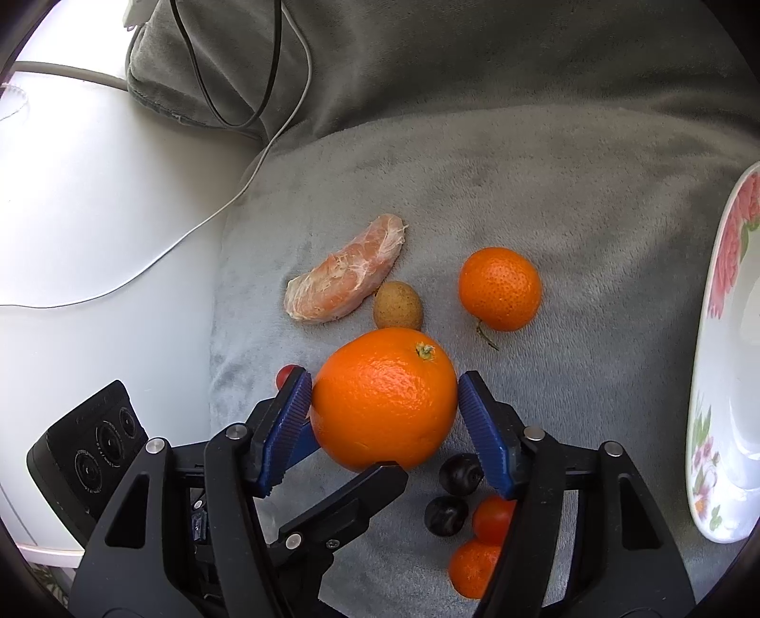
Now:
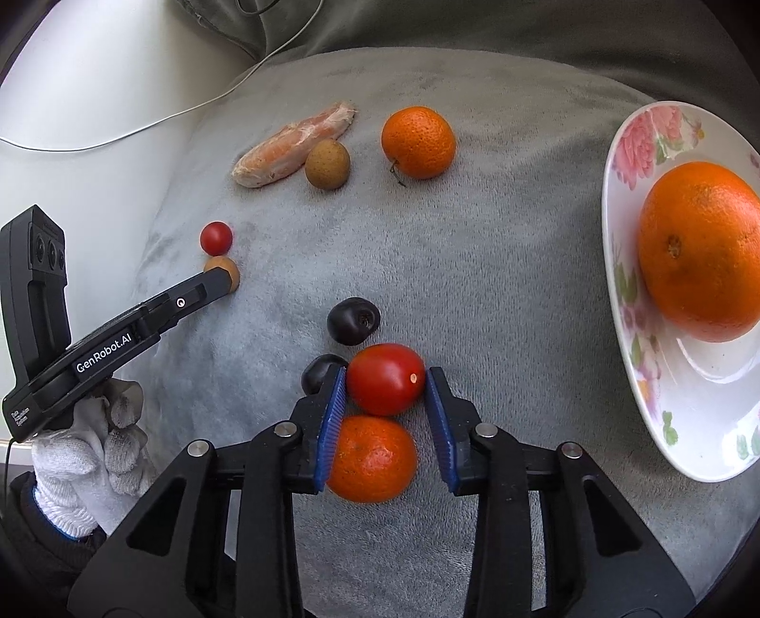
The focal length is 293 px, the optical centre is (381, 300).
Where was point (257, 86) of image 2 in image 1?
[274, 182]
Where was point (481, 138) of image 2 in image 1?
[562, 257]
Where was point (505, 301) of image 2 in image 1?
[597, 438]
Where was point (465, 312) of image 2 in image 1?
hidden
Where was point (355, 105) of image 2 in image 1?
[403, 218]
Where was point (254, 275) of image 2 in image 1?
hidden
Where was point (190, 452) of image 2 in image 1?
on the gripper
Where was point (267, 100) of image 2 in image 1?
[292, 203]
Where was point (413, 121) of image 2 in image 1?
[497, 277]
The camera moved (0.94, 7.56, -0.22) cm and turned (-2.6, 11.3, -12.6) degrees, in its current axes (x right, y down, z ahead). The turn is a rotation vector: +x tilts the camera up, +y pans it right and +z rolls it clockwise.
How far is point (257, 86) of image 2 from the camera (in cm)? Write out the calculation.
In image 1: (274, 182)
Lens distortion: too large to triangulate
Estimated depth: about 22.7 cm
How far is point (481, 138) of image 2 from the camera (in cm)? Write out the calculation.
In image 1: (562, 257)
Lens distortion: too large to triangulate
Estimated depth: about 13.0 cm
